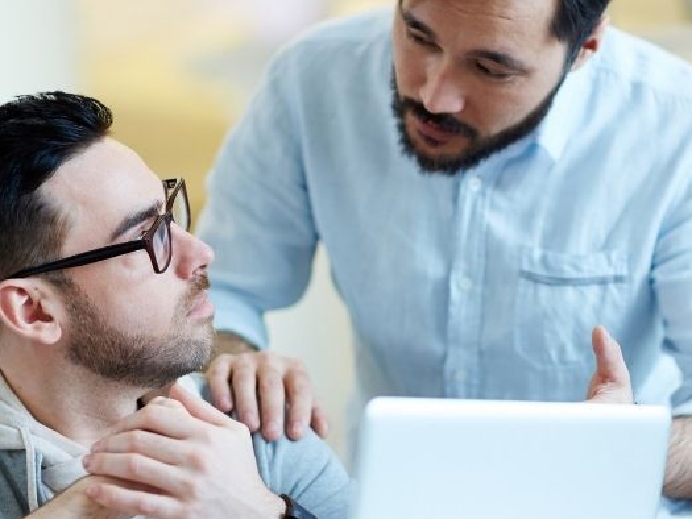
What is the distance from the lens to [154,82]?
4.81 m

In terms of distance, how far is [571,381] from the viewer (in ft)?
5.67

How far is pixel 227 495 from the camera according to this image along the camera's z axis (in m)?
1.18

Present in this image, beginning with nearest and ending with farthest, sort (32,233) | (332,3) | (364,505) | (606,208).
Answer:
(364,505), (32,233), (606,208), (332,3)

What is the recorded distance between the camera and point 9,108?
1.43 m

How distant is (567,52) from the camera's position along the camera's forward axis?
1.57 meters

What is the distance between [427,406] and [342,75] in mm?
877

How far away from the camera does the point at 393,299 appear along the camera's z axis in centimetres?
177

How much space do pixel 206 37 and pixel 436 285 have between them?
3132 mm

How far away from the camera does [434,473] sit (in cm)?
98

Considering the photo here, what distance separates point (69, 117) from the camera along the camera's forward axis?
56.8 inches

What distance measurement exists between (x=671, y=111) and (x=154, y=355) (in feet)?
2.15

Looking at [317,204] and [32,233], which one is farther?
[317,204]

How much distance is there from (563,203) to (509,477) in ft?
2.55

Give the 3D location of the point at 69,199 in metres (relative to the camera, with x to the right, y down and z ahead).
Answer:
(-0.25, -0.05, 1.41)

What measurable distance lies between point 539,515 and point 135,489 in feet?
1.09

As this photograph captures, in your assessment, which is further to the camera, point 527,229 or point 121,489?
point 527,229

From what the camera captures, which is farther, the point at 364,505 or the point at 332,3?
the point at 332,3

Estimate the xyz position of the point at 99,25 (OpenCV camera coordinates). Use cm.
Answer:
(-75, -71, 474)

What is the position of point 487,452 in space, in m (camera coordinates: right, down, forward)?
(0.09, 0.12, 0.99)

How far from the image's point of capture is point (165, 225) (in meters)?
1.41

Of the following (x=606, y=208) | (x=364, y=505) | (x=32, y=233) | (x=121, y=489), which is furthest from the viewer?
(x=606, y=208)

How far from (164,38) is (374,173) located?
311 cm
